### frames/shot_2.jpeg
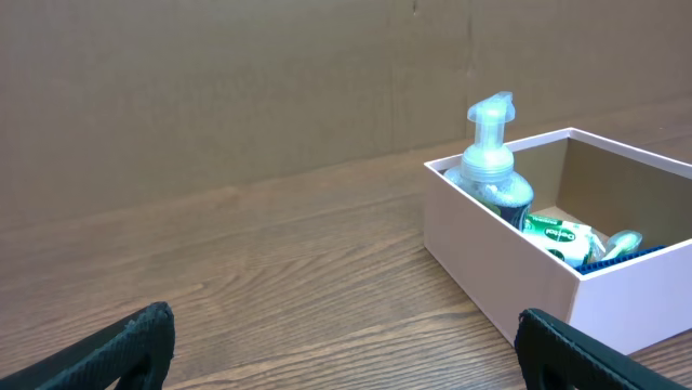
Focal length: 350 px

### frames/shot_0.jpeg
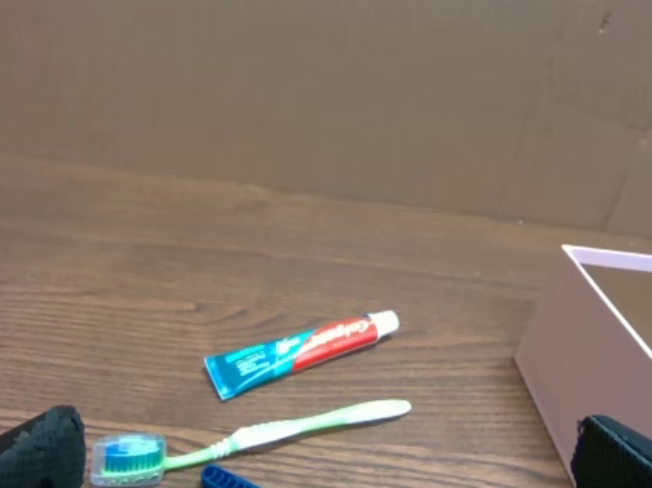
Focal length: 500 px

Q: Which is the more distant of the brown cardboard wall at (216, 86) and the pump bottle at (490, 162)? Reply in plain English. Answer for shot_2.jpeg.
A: The brown cardboard wall is more distant.
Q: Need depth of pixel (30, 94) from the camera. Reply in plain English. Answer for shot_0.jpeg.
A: Approximately 564 millimetres.
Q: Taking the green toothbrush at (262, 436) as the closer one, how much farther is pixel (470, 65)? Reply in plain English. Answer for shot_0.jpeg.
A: About 260 millimetres further away.
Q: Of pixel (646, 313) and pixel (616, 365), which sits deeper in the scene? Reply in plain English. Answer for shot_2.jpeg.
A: I think pixel (646, 313).
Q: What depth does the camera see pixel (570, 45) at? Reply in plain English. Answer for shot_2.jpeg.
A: Maybe 644 millimetres.
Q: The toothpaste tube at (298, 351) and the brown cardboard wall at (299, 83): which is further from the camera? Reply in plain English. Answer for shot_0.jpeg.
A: The brown cardboard wall is further away.
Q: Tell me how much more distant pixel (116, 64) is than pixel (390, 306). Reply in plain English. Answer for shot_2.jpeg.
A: 158 millimetres.
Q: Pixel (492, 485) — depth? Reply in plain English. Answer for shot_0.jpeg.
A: Approximately 284 millimetres.
